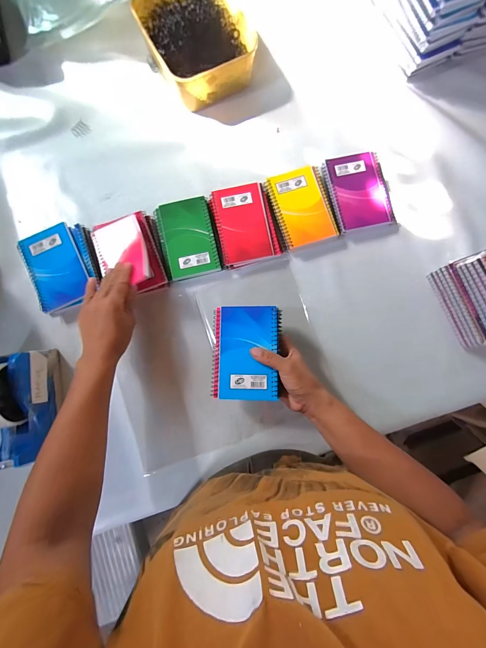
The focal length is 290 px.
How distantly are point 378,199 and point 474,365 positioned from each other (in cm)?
30.8

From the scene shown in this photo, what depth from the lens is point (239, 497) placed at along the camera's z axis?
28.5 centimetres

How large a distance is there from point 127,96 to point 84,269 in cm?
33.4

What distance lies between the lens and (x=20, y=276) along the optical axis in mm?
474

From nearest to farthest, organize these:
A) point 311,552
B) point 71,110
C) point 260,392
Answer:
point 311,552
point 260,392
point 71,110

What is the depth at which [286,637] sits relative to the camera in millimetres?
164

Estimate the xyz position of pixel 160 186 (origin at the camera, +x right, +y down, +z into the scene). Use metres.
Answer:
(-0.146, -0.245, 0.515)

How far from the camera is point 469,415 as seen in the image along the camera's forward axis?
88.9 centimetres

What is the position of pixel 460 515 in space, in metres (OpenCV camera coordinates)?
(0.231, 0.203, 0.309)

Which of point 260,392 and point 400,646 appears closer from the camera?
point 400,646

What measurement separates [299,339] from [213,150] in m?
0.366

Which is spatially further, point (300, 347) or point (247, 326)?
point (300, 347)

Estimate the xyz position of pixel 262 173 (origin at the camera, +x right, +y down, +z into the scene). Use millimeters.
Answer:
(35, -268, 514)

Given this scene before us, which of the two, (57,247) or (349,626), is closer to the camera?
(349,626)

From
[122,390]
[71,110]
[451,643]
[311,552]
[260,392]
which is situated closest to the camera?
[451,643]

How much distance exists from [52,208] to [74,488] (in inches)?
17.50

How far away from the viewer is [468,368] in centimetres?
46.4

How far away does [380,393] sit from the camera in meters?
0.469

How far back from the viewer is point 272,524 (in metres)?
0.241

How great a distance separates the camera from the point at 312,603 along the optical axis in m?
0.190

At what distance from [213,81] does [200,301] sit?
36.9cm

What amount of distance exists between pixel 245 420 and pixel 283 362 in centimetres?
13.9

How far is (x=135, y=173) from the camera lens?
514 millimetres
